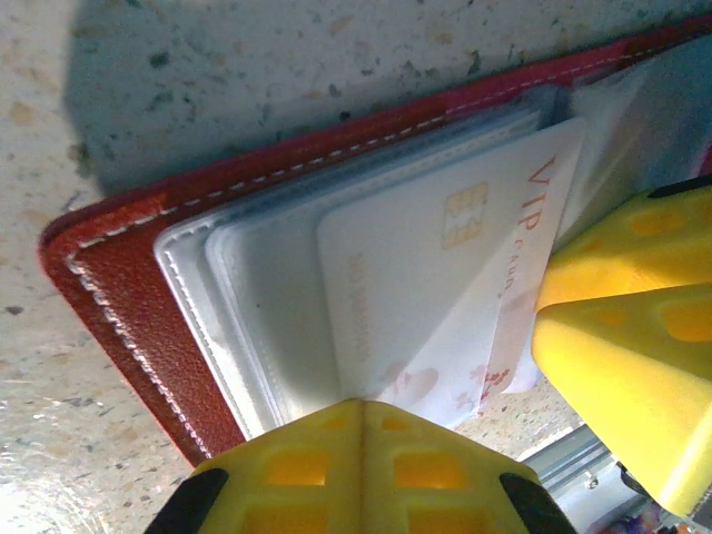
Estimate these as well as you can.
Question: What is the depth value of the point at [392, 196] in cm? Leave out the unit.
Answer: 6.5

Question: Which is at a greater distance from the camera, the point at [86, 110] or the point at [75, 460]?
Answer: point at [75, 460]

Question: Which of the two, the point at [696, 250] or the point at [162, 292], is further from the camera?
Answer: point at [696, 250]

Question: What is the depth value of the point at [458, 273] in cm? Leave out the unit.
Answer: 8.4

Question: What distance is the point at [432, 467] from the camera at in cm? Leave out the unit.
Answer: 7.2

